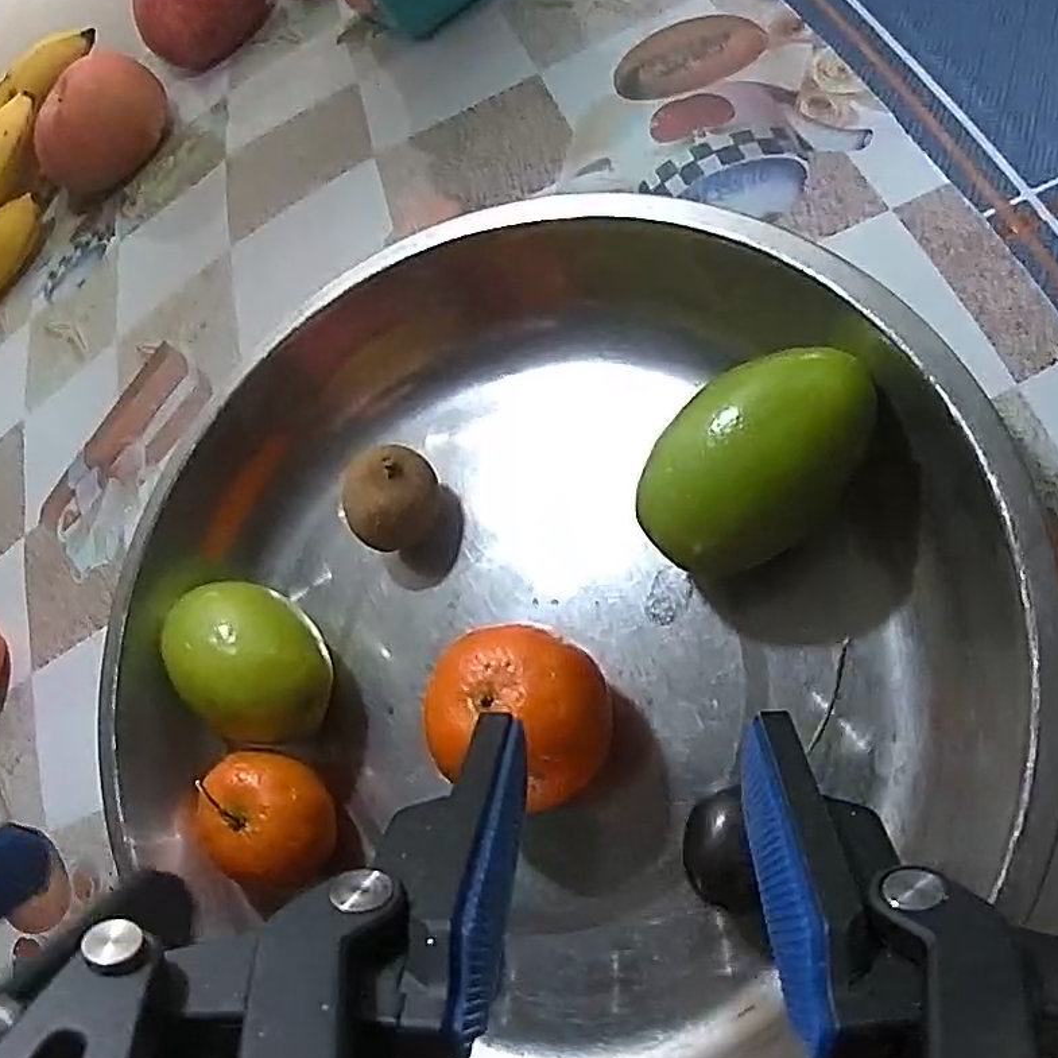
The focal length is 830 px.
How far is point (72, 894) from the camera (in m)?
0.218
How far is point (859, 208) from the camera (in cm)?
20.8
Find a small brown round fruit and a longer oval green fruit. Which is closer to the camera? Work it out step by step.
Small brown round fruit: pixel (387, 495), depth ≈ 19.8 cm
Longer oval green fruit: pixel (747, 471), depth ≈ 16.1 cm
Compare the depths: 16.1 < 19.8
Answer: longer oval green fruit
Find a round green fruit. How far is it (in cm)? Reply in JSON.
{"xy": [244, 659], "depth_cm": 18.3}
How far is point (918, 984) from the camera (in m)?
0.065
